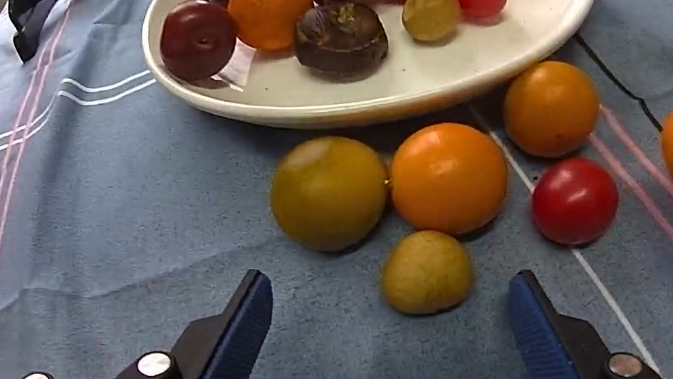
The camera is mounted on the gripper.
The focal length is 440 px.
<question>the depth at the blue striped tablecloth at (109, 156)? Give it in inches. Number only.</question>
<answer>7.7</answer>
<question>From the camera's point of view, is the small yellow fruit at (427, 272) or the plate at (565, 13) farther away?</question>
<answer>plate</answer>
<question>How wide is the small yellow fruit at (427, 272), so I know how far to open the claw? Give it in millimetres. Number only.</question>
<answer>28</answer>
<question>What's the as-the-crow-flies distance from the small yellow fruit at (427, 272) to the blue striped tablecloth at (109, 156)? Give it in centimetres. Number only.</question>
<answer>17.7</answer>
